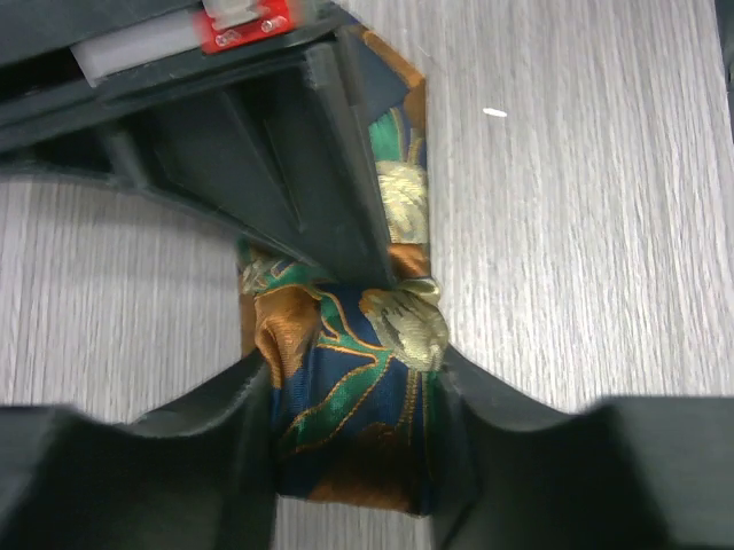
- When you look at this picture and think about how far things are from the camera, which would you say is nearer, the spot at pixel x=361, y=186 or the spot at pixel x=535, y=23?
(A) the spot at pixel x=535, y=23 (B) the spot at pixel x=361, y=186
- B
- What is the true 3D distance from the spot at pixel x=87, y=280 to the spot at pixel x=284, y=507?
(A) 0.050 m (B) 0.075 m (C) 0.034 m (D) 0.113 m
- D
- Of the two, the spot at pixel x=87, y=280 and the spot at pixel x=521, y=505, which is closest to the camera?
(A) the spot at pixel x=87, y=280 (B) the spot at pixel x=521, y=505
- B
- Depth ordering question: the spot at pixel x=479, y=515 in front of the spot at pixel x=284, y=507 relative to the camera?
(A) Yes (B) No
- A
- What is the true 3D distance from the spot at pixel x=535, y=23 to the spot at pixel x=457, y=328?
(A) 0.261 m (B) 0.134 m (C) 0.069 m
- B
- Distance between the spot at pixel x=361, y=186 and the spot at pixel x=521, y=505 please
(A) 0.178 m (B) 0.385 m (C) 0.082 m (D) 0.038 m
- C
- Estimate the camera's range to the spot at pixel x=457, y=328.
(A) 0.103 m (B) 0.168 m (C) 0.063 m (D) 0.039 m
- B
